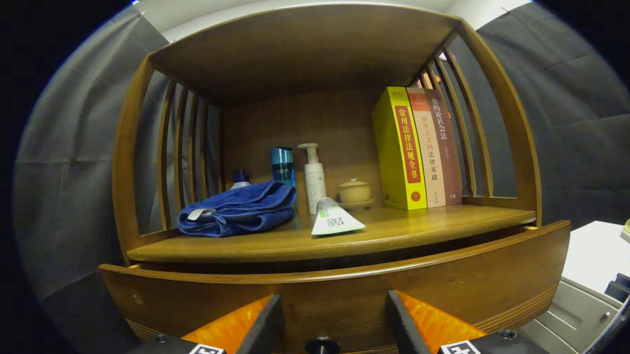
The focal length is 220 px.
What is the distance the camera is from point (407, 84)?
0.56m

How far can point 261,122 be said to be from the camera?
59.4 centimetres

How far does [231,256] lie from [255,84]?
48.0 cm

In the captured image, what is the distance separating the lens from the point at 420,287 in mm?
128

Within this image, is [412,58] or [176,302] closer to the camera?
[176,302]

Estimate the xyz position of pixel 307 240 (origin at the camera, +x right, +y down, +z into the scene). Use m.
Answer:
(-0.008, 0.077, 0.231)

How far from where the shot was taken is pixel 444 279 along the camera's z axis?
5.02 inches

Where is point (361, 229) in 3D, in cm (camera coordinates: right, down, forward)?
(5.5, 7.2, 25.7)

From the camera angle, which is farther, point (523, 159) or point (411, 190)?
point (411, 190)

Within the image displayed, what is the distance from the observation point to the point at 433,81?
0.42 metres

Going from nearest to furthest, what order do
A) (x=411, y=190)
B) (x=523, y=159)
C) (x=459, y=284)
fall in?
(x=459, y=284), (x=523, y=159), (x=411, y=190)

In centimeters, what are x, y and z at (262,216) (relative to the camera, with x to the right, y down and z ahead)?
(-7.6, 6.2, 31.2)

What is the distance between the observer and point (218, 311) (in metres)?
0.14

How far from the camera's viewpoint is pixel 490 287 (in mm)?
122

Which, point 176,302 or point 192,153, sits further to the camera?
point 192,153

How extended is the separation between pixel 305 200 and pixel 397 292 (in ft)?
1.36

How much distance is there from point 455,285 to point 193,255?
10.32 inches

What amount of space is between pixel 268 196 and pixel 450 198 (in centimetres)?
33.3

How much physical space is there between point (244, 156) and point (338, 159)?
251 millimetres

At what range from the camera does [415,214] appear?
0.32 m

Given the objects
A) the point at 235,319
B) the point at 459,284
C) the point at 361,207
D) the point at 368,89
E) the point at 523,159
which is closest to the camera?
the point at 235,319

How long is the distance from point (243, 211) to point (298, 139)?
1.052 ft

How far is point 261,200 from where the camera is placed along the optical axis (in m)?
0.35
